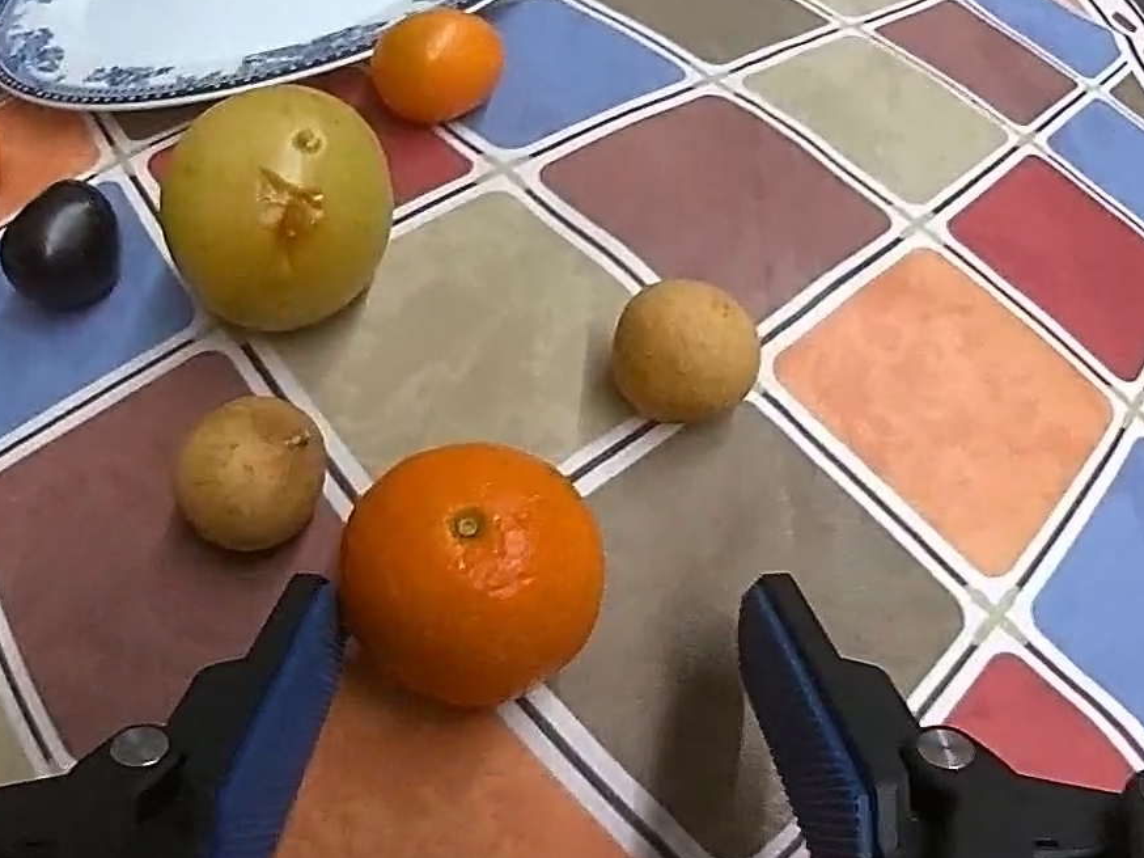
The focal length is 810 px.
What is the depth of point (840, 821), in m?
0.070
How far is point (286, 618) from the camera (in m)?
0.100
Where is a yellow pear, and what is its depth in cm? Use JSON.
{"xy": [278, 207], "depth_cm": 13.5}
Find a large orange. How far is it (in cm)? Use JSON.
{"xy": [474, 574], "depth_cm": 10.6}
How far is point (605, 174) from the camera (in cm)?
20.0
